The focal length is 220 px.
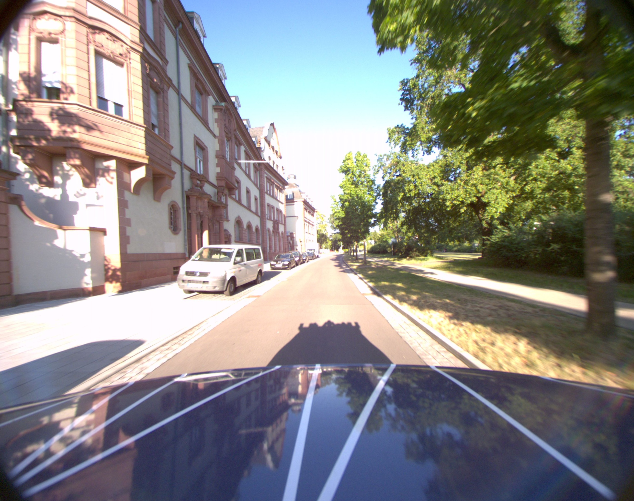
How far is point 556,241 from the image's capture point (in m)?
8.00

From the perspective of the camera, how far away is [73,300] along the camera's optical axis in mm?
7732

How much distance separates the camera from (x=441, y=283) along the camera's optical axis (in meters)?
13.3

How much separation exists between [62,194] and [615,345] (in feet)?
46.8

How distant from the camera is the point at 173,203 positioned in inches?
477

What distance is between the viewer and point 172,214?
12369 mm

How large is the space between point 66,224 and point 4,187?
1879 millimetres

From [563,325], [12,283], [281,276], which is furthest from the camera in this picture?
[281,276]

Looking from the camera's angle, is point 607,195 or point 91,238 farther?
point 607,195

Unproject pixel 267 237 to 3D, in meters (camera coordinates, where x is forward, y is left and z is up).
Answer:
(33.53, 7.60, 2.37)

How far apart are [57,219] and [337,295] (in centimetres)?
1173

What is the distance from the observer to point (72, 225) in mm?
8257

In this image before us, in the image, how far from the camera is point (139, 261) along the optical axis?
9.61 m

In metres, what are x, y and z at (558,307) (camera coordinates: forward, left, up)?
(7.09, -7.65, -1.72)

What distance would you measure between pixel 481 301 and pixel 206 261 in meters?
11.2

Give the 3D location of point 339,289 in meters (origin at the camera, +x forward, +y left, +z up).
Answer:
(13.65, -1.31, -2.22)

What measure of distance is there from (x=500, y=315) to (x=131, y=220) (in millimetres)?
13829

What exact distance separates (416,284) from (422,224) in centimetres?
998

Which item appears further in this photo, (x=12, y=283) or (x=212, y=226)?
(x=212, y=226)

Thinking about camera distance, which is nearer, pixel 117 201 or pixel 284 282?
pixel 117 201

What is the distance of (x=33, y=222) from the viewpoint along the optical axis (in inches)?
279

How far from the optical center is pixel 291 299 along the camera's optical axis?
8.17 meters

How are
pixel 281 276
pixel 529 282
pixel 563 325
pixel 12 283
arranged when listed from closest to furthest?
pixel 563 325 < pixel 12 283 < pixel 529 282 < pixel 281 276
